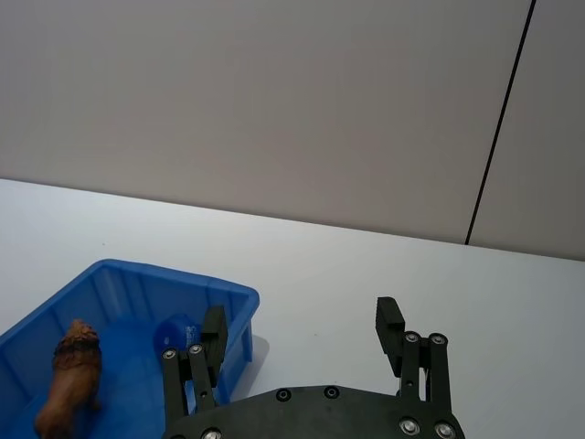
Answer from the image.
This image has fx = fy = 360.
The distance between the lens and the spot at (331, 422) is 4 inches.
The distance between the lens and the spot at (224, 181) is 23 inches.
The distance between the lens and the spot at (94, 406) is 12 inches.
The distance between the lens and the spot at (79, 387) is 11 inches.
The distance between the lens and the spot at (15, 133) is 25 inches.
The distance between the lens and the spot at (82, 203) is 24 inches.
